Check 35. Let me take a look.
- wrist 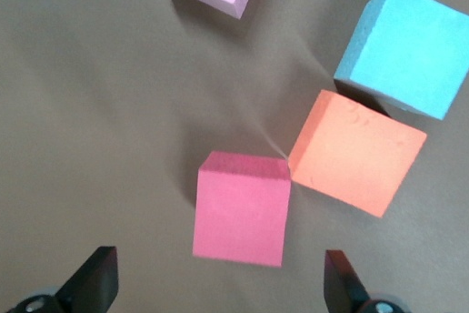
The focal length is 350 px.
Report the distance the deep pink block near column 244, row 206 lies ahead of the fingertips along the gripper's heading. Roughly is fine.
6 centimetres

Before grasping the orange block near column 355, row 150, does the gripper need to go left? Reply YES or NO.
NO

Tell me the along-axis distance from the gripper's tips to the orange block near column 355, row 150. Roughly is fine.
5 centimetres

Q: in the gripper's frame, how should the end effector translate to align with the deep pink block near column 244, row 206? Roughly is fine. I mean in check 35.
right 1 centimetre, up 1 centimetre

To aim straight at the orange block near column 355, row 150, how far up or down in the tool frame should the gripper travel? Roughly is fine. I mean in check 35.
up 5 centimetres

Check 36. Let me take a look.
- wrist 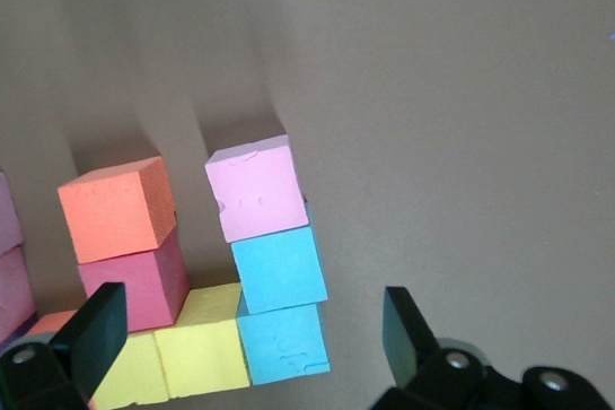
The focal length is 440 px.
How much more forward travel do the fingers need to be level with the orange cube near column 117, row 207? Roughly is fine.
15 centimetres

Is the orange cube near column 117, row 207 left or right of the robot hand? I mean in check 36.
left

